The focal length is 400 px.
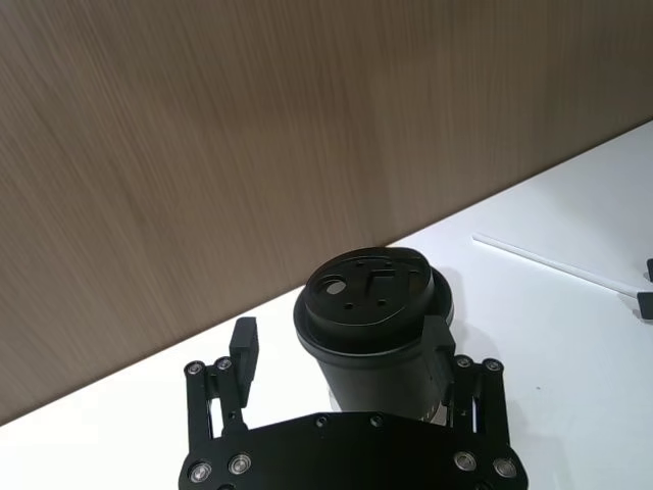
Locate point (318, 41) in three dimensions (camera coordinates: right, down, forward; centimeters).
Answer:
(-0.6, -16.3, 31.3)

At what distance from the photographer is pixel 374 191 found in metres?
0.402

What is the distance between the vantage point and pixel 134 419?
0.331 metres

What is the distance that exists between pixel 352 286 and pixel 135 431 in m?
0.233

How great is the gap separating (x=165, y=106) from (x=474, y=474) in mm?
294

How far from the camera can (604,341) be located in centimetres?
28.6

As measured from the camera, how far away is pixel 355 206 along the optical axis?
1.315 ft

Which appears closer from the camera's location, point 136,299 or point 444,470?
point 444,470

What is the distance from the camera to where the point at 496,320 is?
0.327m

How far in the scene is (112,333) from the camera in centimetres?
35.6

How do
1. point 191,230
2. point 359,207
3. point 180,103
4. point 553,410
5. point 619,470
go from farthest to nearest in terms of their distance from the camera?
point 359,207, point 191,230, point 180,103, point 553,410, point 619,470

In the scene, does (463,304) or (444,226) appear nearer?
(463,304)

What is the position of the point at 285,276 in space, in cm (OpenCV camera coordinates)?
(-4.2, 2.6, 40.4)

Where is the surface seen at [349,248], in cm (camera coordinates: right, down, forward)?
(2.3, -0.1, 42.1)

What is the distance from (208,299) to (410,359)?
243mm

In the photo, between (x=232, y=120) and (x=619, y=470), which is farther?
(x=232, y=120)

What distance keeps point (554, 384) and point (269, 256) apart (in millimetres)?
253

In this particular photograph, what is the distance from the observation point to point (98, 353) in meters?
0.360

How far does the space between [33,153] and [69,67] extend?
6.3 cm

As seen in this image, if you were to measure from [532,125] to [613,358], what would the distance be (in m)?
0.282

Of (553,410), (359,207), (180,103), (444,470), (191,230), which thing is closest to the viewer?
(444,470)

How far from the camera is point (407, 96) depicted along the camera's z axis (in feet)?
1.208

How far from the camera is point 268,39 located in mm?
298
